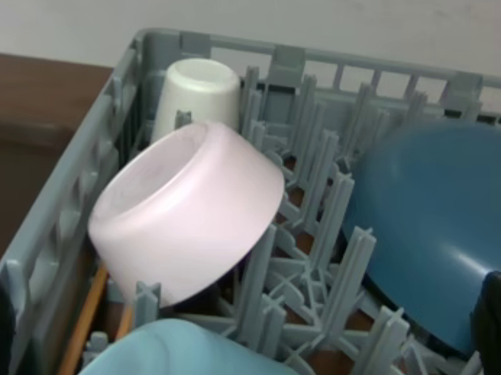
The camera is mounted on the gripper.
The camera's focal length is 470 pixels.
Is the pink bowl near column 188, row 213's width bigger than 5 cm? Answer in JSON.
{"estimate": true}
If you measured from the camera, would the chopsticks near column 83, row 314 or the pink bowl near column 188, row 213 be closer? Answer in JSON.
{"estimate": "pink bowl"}
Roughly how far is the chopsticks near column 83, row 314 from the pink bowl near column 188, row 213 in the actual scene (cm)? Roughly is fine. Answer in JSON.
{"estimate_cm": 9}
